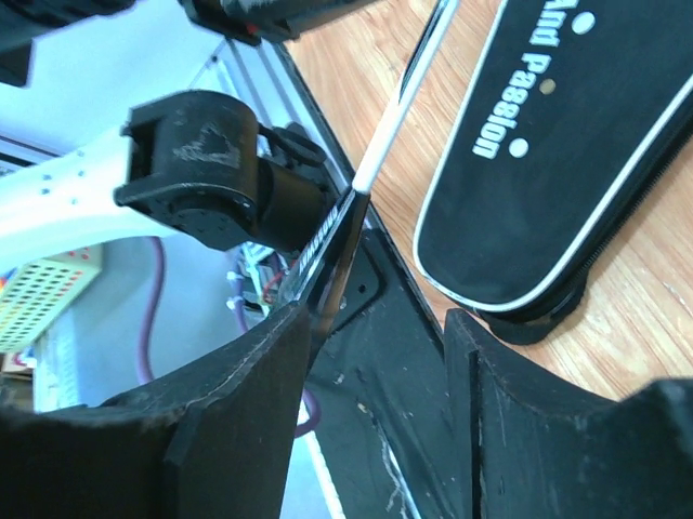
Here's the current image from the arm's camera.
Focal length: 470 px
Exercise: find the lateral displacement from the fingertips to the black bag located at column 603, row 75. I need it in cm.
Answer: 11.7 cm right.
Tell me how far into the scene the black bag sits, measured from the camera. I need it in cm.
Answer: 24.5 cm.
